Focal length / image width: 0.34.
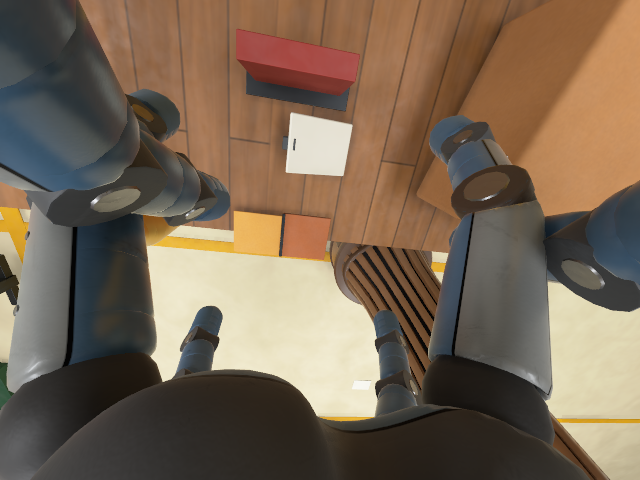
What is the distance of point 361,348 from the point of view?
208.1 centimetres

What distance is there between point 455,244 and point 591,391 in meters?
4.260

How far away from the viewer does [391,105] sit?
0.593 meters

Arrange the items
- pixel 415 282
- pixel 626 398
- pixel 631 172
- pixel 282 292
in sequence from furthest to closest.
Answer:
pixel 626 398, pixel 282 292, pixel 415 282, pixel 631 172

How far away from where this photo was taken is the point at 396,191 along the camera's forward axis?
0.686 meters

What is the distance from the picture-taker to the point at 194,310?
178.1 cm

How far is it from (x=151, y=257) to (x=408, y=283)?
160.9cm

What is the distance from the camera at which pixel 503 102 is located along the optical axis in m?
0.471

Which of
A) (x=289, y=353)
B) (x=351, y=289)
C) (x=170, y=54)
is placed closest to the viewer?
(x=170, y=54)

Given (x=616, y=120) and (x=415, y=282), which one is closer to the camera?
(x=616, y=120)

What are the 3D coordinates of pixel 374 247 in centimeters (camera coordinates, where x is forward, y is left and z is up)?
(130.7, -30.0, -4.1)

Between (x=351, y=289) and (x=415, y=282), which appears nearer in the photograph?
(x=415, y=282)

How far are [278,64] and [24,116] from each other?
46.0 cm

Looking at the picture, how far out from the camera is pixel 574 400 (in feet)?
8.788

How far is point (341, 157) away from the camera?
24.44 inches

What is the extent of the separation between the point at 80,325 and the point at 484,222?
0.097m

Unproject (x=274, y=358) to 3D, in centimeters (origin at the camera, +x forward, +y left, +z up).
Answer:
(205.3, 39.4, -102.6)

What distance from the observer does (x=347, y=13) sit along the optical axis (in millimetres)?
513

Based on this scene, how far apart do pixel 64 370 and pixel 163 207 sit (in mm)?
41

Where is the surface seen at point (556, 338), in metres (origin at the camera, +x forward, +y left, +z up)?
(2.216, -2.209, -0.920)

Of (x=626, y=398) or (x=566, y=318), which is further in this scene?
(x=626, y=398)

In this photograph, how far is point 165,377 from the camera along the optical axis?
205.2 centimetres

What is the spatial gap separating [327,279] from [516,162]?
4.721ft
